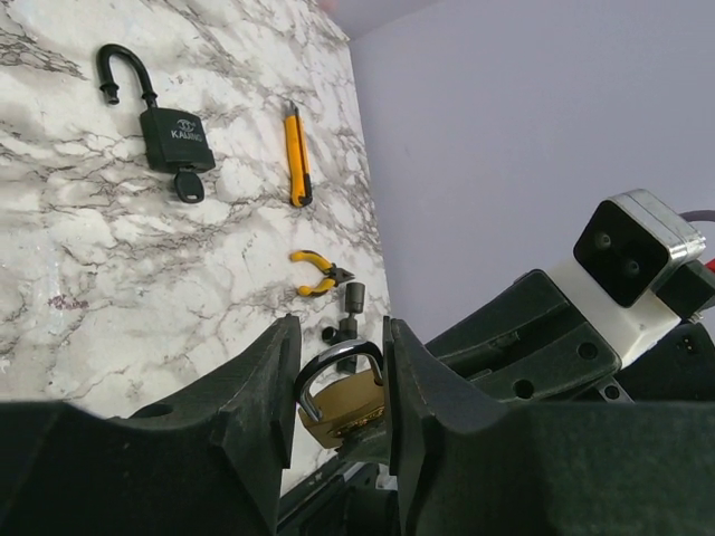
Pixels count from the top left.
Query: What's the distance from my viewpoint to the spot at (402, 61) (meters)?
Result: Close to 0.840 meters.
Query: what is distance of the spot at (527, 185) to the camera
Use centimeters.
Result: Approximately 73.9 centimeters.
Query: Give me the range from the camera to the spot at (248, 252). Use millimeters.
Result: Around 462 millimeters.
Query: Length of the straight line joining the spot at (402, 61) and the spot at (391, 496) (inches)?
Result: 29.4 inches
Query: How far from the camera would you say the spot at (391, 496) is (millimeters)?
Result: About 530 millimeters from the camera.
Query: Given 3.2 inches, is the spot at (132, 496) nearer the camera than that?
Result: yes
